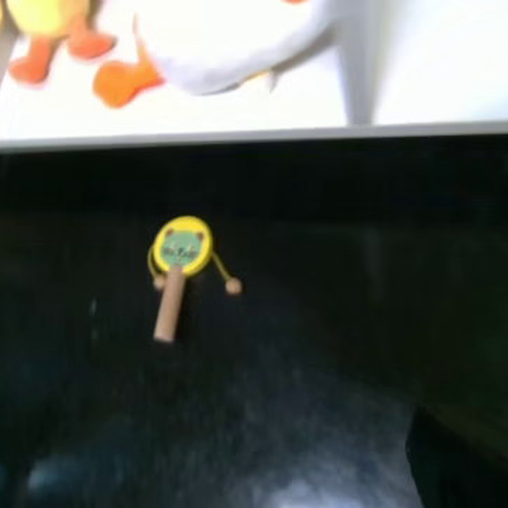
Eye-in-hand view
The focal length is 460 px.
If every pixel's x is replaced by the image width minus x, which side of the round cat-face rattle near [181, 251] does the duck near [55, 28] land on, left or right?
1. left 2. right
2. right
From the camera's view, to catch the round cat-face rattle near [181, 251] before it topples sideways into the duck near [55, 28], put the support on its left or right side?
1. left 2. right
1. left
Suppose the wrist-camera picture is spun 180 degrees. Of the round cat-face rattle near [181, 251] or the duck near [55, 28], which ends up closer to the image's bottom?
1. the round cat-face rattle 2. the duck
2. the duck
